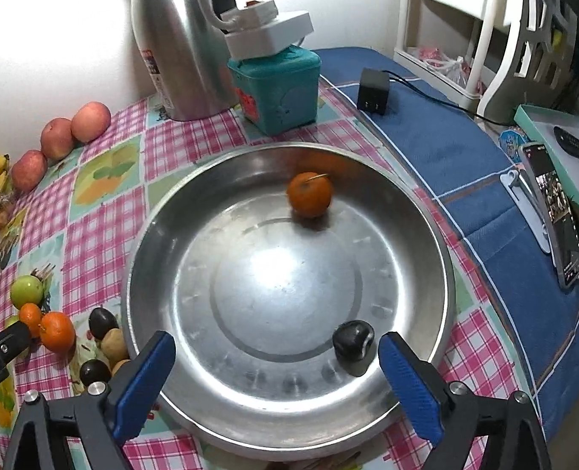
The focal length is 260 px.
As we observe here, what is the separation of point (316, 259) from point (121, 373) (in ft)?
0.52

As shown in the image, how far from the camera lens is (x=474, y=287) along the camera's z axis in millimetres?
178

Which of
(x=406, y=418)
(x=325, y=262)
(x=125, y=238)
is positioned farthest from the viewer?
(x=125, y=238)

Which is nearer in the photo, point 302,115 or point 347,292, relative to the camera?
point 347,292

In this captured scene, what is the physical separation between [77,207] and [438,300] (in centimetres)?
39.1

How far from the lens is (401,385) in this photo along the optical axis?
80mm

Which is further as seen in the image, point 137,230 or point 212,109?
point 212,109

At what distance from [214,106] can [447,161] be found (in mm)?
294

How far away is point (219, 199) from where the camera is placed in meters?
0.22

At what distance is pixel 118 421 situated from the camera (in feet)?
0.16

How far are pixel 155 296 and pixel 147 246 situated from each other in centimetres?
4.0

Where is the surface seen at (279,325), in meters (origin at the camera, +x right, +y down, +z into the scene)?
(-0.007, 0.064, 0.175)

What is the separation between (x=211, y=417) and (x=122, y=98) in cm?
50.4

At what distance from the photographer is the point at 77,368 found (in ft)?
0.51

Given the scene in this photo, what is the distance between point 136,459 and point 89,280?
0.17 m

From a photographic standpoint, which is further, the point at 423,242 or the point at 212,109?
the point at 212,109

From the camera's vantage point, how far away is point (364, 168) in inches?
8.07

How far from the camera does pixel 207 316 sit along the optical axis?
179 mm

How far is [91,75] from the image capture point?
0.952 feet

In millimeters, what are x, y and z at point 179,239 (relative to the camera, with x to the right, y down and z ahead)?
(-91, 2, 203)

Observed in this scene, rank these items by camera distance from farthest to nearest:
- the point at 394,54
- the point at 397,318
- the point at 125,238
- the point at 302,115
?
1. the point at 394,54
2. the point at 302,115
3. the point at 125,238
4. the point at 397,318

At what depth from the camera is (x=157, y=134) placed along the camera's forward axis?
0.30 metres

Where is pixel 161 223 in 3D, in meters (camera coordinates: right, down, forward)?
(-0.103, -0.011, 0.192)
